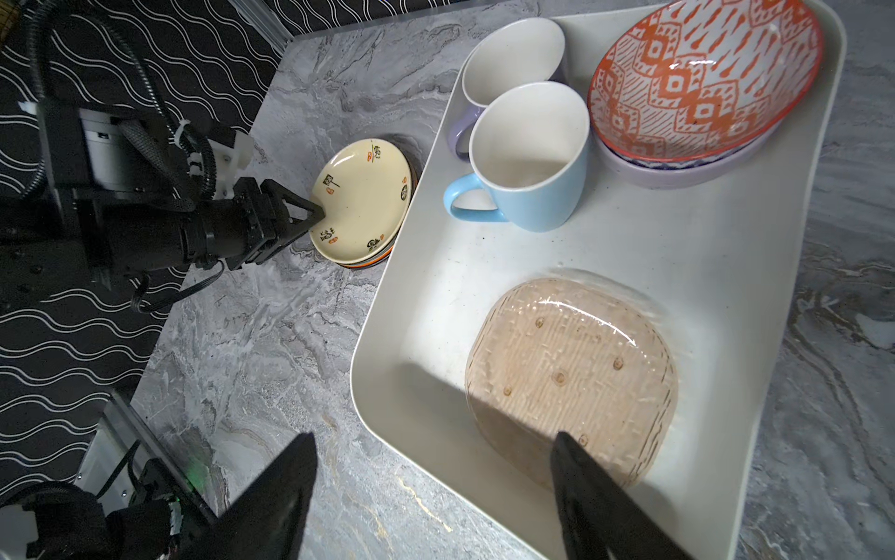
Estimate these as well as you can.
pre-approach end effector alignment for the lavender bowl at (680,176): 170 millimeters right, 46 millimeters up
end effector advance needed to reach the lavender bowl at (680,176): 151 millimeters
